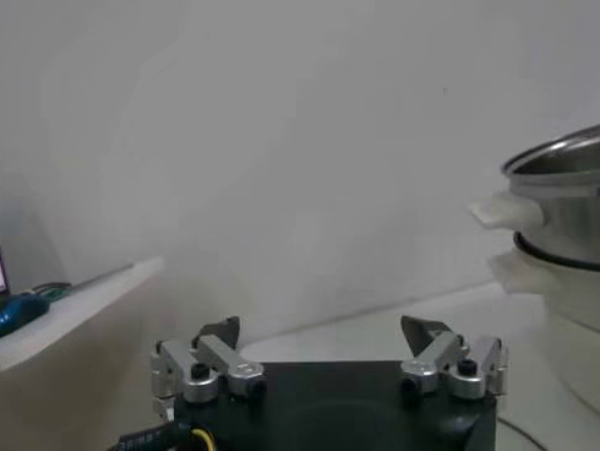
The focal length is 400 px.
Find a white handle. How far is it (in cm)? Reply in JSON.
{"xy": [510, 212], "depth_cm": 32.9}
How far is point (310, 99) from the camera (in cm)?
65.2
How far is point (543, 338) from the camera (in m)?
0.468
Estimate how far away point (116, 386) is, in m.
0.797
